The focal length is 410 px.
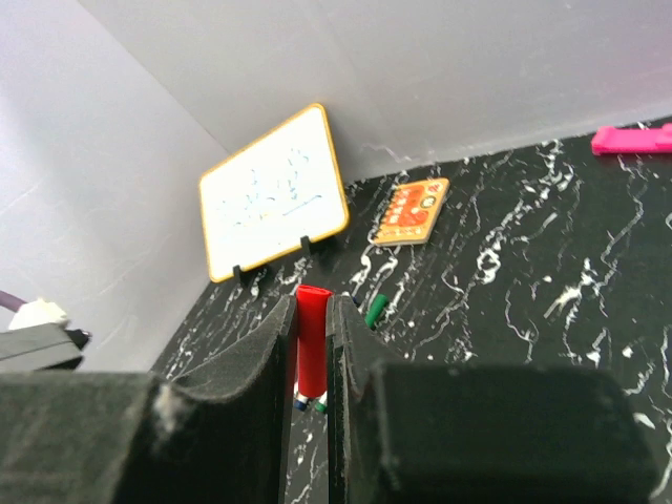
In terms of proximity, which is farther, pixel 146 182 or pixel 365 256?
pixel 146 182

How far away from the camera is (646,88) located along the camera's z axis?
0.404 m

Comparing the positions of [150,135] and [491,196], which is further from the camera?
[150,135]

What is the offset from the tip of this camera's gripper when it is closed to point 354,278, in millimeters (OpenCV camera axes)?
(31, 13, 384)

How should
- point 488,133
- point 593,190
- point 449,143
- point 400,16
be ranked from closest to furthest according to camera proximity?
point 593,190 → point 400,16 → point 488,133 → point 449,143

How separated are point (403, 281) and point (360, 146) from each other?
285mm

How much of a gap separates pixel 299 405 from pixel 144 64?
678 millimetres

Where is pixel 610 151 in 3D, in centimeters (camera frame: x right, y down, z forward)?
(27.0, -10.3, 40.3)

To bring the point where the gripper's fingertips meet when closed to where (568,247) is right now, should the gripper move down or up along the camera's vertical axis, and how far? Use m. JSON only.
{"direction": "up", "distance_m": 0.025}

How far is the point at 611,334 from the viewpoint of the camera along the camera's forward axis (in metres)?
0.301

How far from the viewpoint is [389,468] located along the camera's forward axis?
30 millimetres

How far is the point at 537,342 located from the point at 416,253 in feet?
0.612

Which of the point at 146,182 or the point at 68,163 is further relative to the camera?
the point at 146,182

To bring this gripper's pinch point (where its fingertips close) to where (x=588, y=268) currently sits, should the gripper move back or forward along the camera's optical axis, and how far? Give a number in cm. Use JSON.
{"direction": "forward", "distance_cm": 19.6}

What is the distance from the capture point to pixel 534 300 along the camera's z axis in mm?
357

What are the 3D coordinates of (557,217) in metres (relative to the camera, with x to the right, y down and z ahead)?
(0.214, -0.037, 0.398)

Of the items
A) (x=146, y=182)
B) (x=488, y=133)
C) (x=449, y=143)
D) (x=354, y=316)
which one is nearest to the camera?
(x=354, y=316)

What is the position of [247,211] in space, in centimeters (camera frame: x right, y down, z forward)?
(-15.0, -7.4, 69.4)

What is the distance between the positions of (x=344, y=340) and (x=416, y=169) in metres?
0.548

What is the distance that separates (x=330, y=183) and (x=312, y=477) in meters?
0.381

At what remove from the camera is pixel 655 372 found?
0.885ft

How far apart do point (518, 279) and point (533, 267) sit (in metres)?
0.018

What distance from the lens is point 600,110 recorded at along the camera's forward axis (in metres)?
0.438

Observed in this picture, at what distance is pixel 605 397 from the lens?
0.032m

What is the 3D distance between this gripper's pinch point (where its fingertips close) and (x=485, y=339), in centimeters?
26.0

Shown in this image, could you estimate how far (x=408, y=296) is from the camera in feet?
1.485

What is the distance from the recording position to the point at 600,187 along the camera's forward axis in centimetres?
38.9
